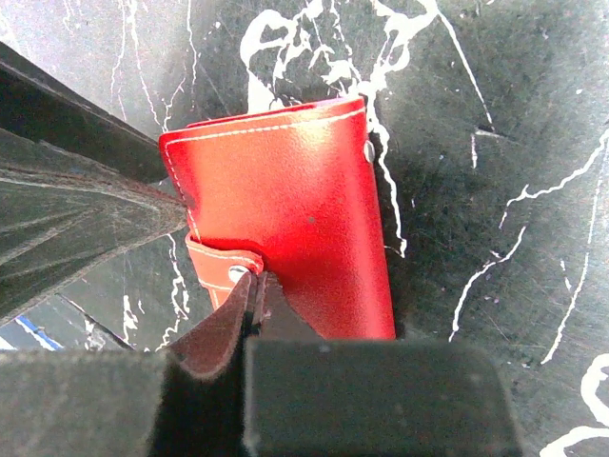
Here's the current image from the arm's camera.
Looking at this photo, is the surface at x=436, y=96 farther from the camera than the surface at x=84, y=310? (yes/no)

no

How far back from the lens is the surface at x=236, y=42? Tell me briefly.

Maybe 13.7 centimeters.

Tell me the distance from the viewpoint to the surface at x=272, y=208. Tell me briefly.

Roughly 13.5 centimeters from the viewpoint.

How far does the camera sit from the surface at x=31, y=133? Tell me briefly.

About 12.1 centimeters.

